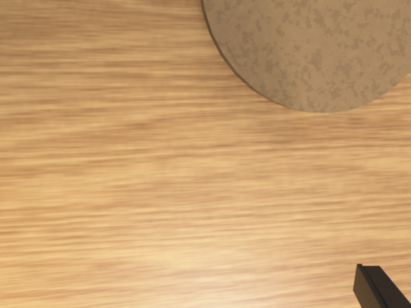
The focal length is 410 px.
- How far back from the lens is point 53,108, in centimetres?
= 14.3
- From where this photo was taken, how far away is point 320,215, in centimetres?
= 17.0
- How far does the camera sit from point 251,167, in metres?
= 0.161
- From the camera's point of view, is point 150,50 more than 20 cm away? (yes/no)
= No.
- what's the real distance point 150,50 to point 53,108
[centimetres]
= 4.0
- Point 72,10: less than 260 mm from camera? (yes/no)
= Yes.
